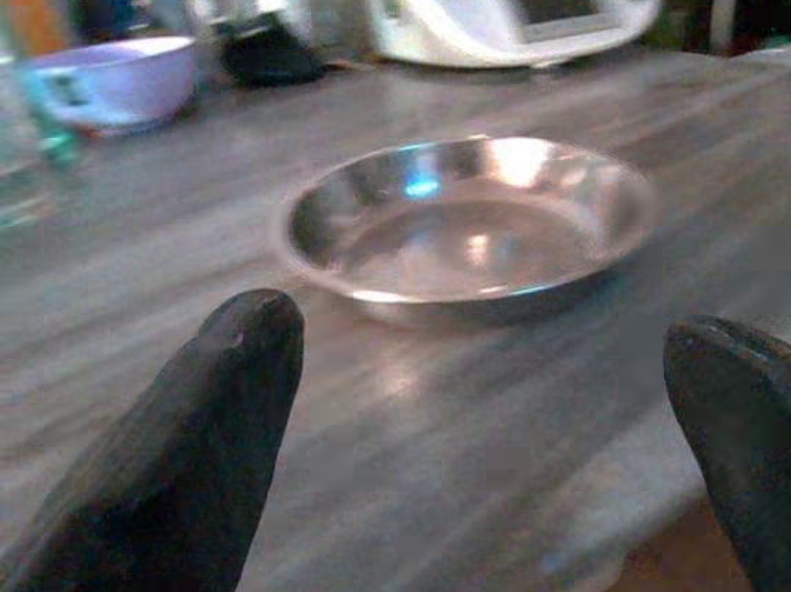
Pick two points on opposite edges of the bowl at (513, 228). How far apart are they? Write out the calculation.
Real size ~ 15.2 cm
Edge pixels: (277, 238), (652, 223)
Size in the image = sqrt((652 - 277)**2 + (238 - 223)**2) = 375 px
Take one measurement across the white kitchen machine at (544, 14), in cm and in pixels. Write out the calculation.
Real size ~ 28.9 cm
Edge pixels: (370, 14), (656, 14)
Size in the image = 656 - 370 = 286 px
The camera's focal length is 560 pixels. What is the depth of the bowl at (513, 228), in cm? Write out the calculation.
Distance = focal length * real size / size in the image = 560 * 15.2 / 375 = 22.7 cm
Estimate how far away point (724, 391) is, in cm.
8.3
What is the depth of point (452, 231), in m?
0.253
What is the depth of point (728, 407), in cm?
8.1
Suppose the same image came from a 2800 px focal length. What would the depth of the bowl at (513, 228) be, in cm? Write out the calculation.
Distance = focal length * real size / size in the image = 2800 * 15.2 / 375 = 113.5 cm
